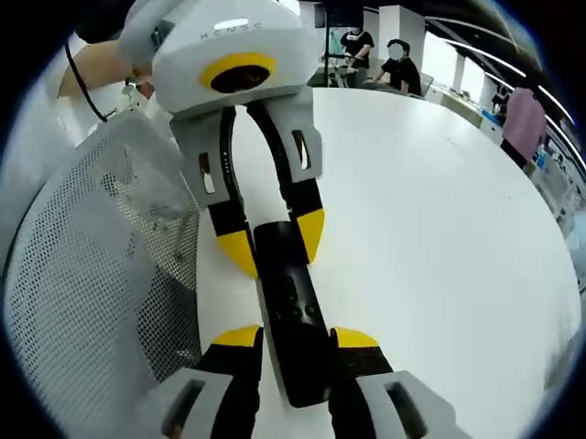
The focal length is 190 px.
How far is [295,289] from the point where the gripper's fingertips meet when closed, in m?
0.02

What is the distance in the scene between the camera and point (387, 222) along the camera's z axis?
191 millimetres

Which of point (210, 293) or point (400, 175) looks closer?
point (210, 293)

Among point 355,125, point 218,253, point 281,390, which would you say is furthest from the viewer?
point 355,125

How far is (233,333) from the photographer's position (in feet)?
0.30

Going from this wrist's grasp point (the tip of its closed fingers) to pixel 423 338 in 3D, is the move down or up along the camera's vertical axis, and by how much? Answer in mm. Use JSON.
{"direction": "down", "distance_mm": 34}

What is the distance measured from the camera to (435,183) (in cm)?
23.0

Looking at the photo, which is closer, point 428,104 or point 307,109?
point 307,109

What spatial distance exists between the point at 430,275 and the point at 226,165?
0.667 feet

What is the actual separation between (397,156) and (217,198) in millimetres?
284

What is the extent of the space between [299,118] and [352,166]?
0.16 m

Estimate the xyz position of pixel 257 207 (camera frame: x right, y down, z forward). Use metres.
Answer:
(-0.040, -0.029, 0.211)

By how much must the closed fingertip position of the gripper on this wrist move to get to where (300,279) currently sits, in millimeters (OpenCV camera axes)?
(-6, -19, 22)

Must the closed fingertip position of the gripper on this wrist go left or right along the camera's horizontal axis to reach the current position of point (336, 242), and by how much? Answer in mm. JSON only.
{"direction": "right", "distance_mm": 29}

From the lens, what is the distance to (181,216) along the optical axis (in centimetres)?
20.5

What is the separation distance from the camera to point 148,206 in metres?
0.17

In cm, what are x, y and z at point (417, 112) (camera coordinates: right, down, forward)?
(40.4, -39.8, 44.8)

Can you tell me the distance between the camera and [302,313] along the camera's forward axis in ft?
0.42

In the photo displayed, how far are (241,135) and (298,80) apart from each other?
0.29 meters

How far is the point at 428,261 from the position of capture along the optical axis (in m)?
0.16

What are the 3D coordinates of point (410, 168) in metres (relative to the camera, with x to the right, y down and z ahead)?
(0.181, -0.101, 0.250)

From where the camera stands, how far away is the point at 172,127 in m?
0.10

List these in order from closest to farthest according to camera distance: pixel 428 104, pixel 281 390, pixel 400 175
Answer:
pixel 281 390 < pixel 400 175 < pixel 428 104

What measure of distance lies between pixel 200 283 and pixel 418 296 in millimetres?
199

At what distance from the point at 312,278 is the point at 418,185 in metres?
0.20

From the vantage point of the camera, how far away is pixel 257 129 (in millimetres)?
341
